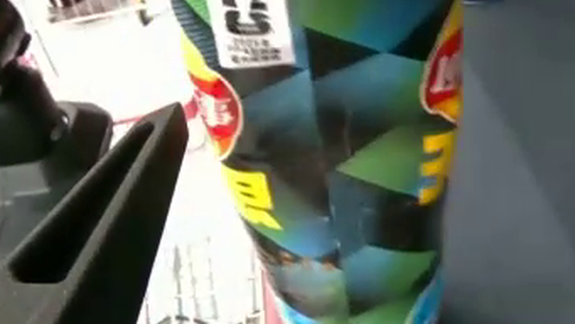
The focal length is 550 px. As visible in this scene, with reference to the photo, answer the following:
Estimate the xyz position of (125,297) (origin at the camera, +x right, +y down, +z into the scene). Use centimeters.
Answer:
(-2.7, 2.3, 9.7)

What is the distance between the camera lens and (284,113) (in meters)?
0.13

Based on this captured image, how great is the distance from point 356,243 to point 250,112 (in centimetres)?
5.5

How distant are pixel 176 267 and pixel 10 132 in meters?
0.93

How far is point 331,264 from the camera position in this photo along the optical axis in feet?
0.54

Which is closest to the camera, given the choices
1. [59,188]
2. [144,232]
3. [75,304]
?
[75,304]

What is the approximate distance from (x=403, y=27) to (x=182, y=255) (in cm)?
138.6

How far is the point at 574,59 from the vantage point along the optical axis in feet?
1.25

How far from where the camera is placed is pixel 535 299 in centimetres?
25.5

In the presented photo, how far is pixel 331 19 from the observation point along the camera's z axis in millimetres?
108

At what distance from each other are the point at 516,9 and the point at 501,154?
0.18 m

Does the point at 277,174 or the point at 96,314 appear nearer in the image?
the point at 96,314

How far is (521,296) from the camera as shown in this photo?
25.7 centimetres

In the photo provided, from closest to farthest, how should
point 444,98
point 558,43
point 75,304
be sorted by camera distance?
1. point 75,304
2. point 444,98
3. point 558,43

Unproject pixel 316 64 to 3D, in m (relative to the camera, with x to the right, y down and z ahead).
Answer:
(0.006, -0.021, 0.117)

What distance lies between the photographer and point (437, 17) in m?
0.12

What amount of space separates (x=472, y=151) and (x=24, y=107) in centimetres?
40.9

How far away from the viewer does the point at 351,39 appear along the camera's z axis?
0.11 m

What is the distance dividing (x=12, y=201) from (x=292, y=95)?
1.606ft

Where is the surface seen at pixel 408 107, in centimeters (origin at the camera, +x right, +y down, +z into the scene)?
(2.9, -1.3, 13.0)

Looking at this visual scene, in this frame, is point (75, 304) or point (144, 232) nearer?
point (75, 304)

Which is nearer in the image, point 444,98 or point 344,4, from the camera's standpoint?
point 344,4

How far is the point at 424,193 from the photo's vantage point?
15.3 cm
